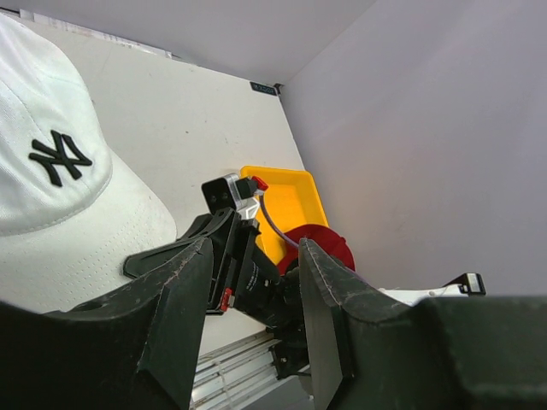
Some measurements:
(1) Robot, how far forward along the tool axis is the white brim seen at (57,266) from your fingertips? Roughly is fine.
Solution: 0.03 m.
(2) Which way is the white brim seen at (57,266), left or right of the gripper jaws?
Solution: Left.
